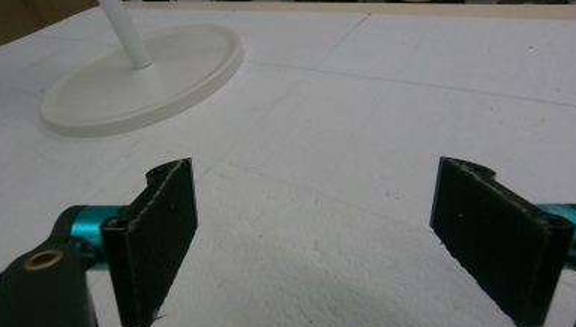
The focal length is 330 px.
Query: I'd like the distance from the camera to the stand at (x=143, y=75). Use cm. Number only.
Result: 31.6
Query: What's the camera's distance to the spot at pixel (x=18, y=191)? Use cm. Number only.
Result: 23.1
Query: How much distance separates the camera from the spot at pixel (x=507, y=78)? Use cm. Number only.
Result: 22.5
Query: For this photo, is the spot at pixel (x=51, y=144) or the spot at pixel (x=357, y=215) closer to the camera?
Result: spot at pixel (x=357, y=215)
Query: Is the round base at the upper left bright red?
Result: No, the round base is white.
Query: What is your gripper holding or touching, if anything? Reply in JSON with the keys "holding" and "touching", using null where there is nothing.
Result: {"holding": null, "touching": null}
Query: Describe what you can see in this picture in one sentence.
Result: Two black gripper fingers with teal parts are open over a white, slightly rough surface, with a round white base and an upright white pole standing at the upper left.
